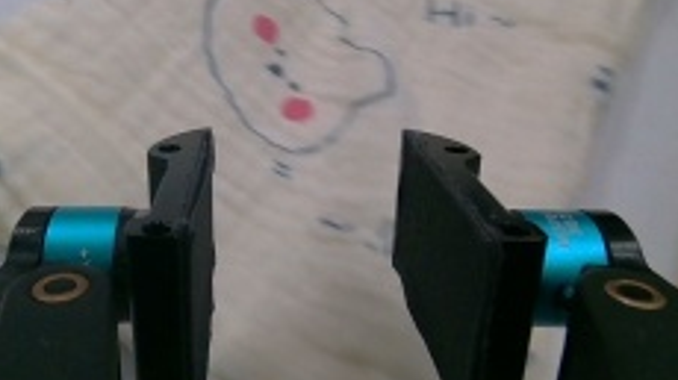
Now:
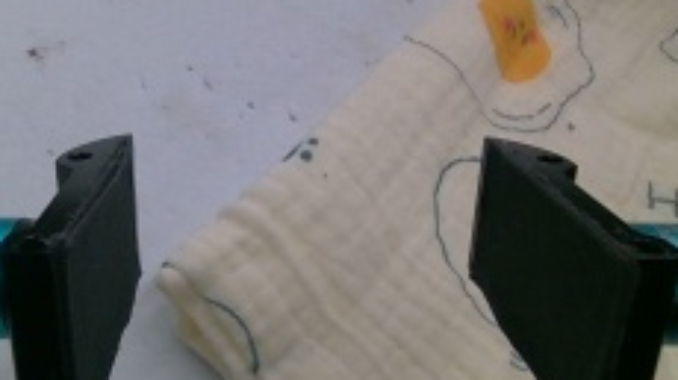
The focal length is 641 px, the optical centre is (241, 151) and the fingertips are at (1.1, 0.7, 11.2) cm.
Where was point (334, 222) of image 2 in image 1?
[80, 39]
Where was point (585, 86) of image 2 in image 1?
out of view
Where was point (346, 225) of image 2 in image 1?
[94, 40]
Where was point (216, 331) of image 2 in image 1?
out of view
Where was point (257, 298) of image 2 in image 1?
out of view
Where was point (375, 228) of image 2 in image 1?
[132, 43]
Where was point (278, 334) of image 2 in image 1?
[20, 133]
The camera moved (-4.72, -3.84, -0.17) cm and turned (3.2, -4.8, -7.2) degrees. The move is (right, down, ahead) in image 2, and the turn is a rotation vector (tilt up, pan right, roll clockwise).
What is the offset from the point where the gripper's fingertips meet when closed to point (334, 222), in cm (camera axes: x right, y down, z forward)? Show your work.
Match in image 1: (80, 39)
Lens distortion: small
With the camera's turn undone = (80, 39) rotated by (-3.2, 4.8, 7.2) degrees = (150, 62)
Parallax in x = 150 - 334 = -184 px
Pixels from centre = 150 - 241 = -91 px
Depth = (focal length · move right - pixels from centre · move ahead) / parallax = (641 · (-4.72) - (-91) · (-0.17)) / (-184) = (-3025.52 - 15.47) / (-184) = -3040.99 / (-184) = 16.5 cm
Right of the camera = (x - centre x) · depth / focal length = (334 - 241) · 16.5 / 641 = 2.4 cm
Down from the camera = (y - centre y) · depth / focal length = (222 - 151) · 16.5 / 641 = 1.8 cm
Offset = (right, down, depth) - fingertips = (2.4, 1.8, 16.5) - (1.1, 0.7, 11.2) = (1.3, 1.1, 5.3) cm
Between the fingers? no
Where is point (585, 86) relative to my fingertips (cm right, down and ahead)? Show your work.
Match in image 1: out of view, so can't triangulate
Depth ≈ 22.6 cm
Right of the camera = (x - centre x) · depth / focal length = (585 - 241) · 22.6 / 641 = 12.1 cm
Down from the camera = (y - centre y) · depth / focal length = (86 - 151) · 22.6 / 641 = -2.3 cm
Offset = (right, down, depth) - fingertips = (12.1, -2.3, 22.6) - (1.1, 0.7, 11.2) = (11.0, -3.0, 11.4) cm
Between the fingers? no
